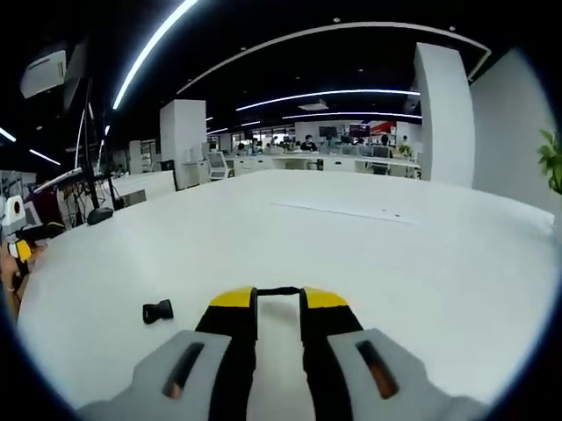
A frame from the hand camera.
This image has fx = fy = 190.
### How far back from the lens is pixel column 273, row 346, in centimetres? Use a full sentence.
The distance between the lens and pixel column 273, row 346 is 9.5 centimetres.

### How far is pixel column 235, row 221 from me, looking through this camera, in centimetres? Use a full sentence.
Relative to the camera, pixel column 235, row 221 sits at a depth of 31.3 centimetres.

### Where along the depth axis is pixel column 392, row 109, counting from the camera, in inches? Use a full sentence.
Pixel column 392, row 109 is at a depth of 150.8 inches.

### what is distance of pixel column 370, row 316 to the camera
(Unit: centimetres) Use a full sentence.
The distance between the lens and pixel column 370, row 316 is 10.9 centimetres.

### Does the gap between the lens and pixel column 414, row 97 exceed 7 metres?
no

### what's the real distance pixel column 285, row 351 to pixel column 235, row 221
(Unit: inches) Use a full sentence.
A straight line from pixel column 285, row 351 to pixel column 235, row 221 would be 9.7 inches long.

